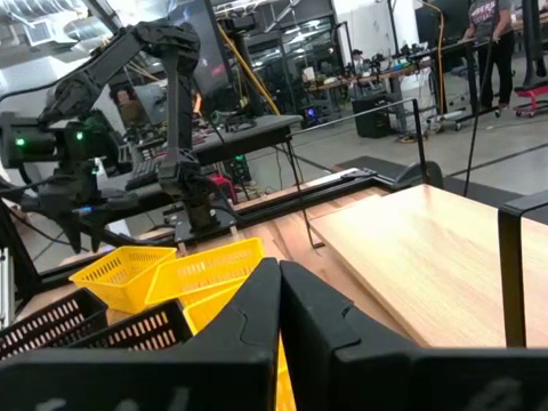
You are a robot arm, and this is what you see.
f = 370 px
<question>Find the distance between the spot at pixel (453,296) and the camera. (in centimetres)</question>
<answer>about 37 centimetres</answer>
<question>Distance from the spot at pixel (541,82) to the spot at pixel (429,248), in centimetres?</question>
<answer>about 441 centimetres</answer>
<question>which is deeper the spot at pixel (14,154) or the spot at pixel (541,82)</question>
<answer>the spot at pixel (541,82)</answer>
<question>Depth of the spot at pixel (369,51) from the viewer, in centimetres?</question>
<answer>about 415 centimetres</answer>
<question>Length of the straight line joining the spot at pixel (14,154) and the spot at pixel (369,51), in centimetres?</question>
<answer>about 424 centimetres</answer>
